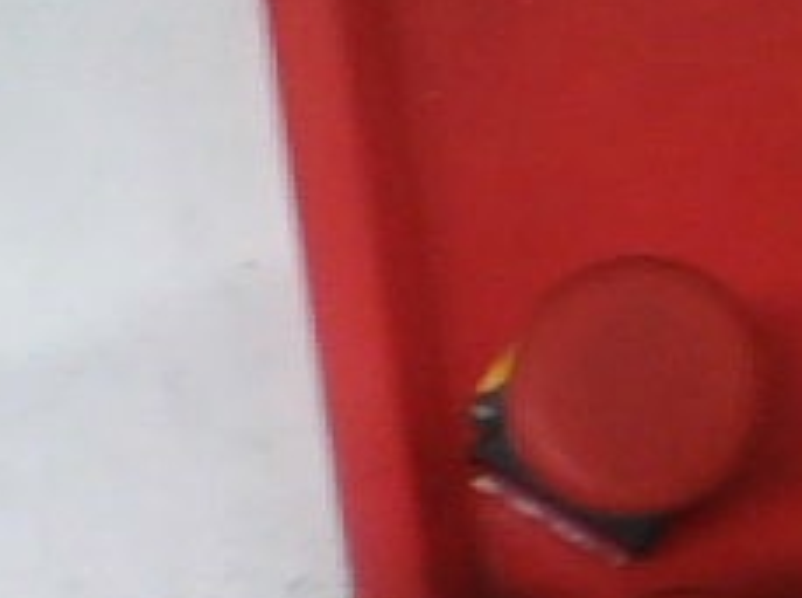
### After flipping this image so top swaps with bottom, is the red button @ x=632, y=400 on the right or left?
Right.

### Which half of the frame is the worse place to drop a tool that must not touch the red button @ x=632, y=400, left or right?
Right.

